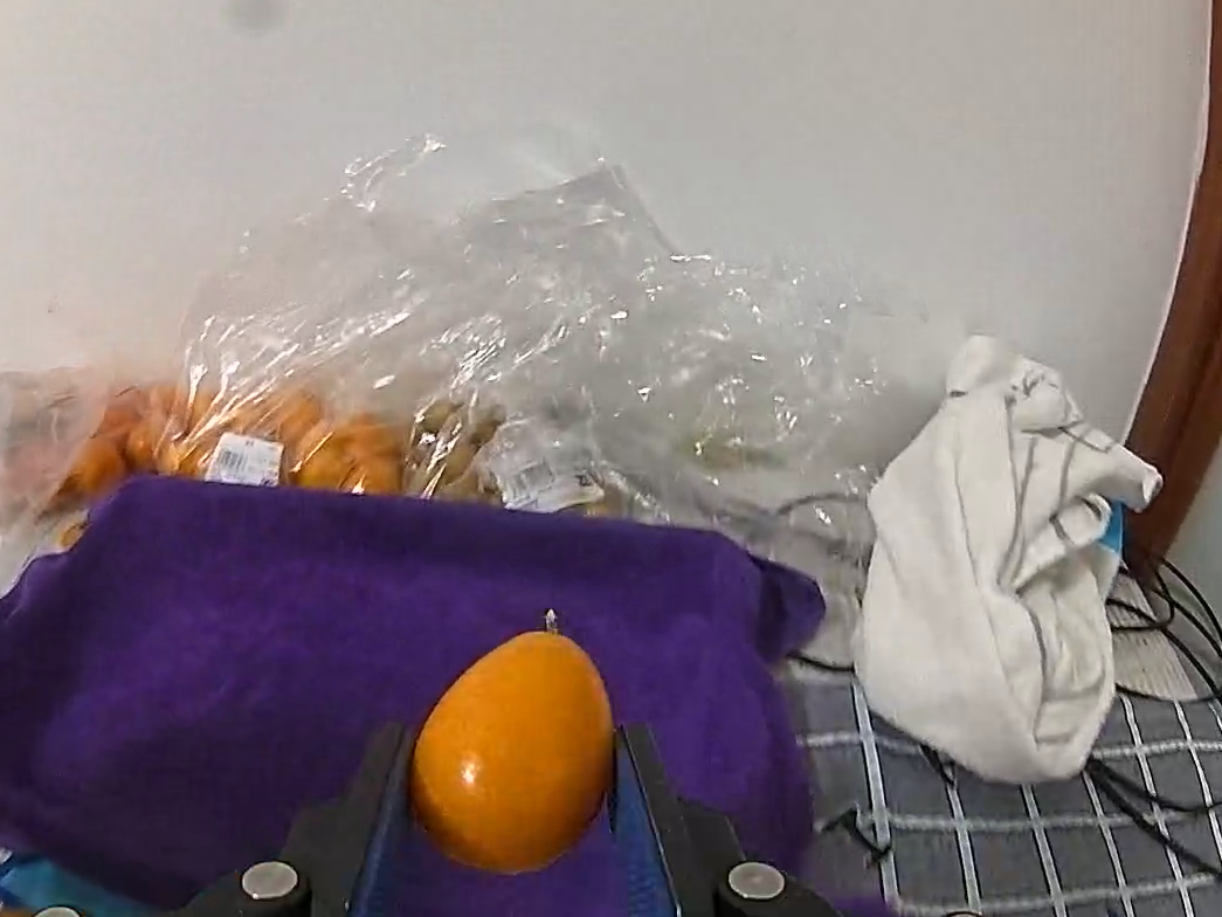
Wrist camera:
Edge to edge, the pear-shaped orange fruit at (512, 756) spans 0.037 m.
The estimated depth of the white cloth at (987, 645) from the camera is 0.232 m.
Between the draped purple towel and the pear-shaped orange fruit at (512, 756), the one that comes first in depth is the pear-shaped orange fruit.
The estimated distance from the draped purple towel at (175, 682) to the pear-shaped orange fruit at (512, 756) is 0.256 m.
